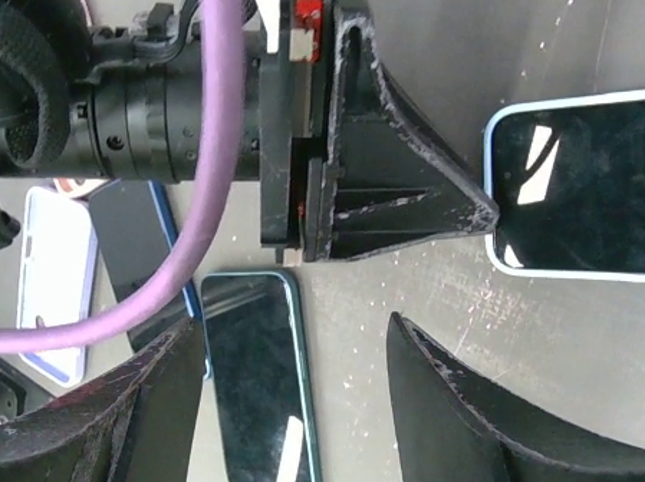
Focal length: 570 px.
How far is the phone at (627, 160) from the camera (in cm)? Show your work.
Real size: about 7.6 cm
Opposite edges: (627, 92), (627, 280)
Size in pixels = 280 - 92 = 188 px
Distance from the camera = focal length * real size / size in pixels = 570 * 7.6 / 188 = 23.0 cm
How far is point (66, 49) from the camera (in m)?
0.160
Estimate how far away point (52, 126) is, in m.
0.167
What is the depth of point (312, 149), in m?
0.199
